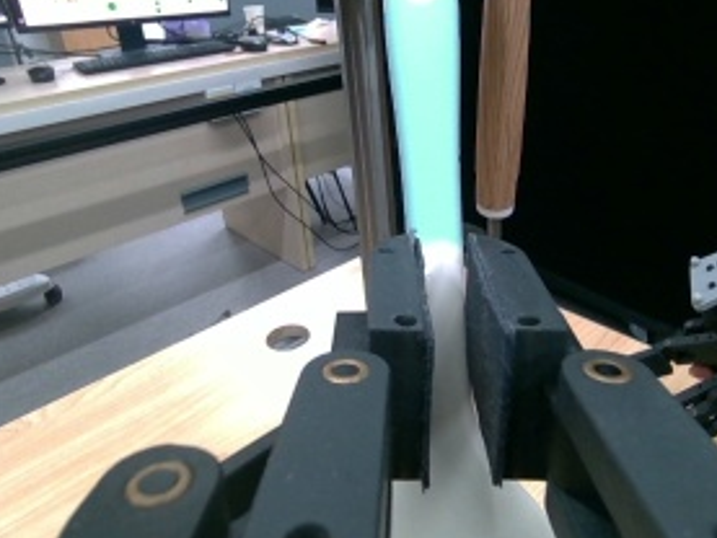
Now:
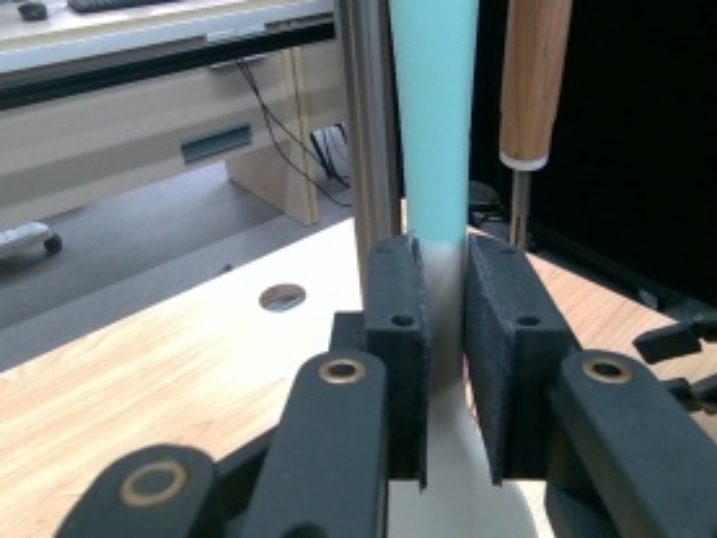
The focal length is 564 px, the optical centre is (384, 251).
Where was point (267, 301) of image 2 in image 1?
[274, 340]
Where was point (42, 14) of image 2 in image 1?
[49, 75]
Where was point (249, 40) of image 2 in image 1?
[246, 96]
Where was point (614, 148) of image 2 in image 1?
[594, 188]
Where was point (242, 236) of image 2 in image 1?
[240, 283]
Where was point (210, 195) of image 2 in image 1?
[209, 243]
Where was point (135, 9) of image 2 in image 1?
[138, 68]
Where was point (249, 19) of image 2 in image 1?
[246, 76]
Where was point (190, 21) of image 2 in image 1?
[190, 79]
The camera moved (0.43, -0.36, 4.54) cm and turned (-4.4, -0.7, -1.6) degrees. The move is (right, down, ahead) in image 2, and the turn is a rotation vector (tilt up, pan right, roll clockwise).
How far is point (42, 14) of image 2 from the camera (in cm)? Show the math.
In image 1: (49, 75)
Lens distortion: small
Corrected for the turn = (49, 75) rotated by (4.4, 0.7, 1.6) degrees = (55, 18)
Shift in x = 55 − 42 = 13 px
Pixels from centre = 55 − 384 = -329 px
Depth = (focal length × move right − pixels from centre × move ahead) / shift = (564 × 0.43 − (-329) × 4.54) / 13 = (242.52 − (-1493.66)) / 13 = 1736.18 / 13 = 133.6 cm
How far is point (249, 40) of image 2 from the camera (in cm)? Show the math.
In image 1: (246, 96)
Lens distortion: small
Corrected for the turn = (246, 96) rotated by (4.4, 0.7, 1.6) degrees = (255, 45)
Shift in x = 255 − 249 = 6 px, too small to triangulate
Estimated depth ≈ 123.1 cm
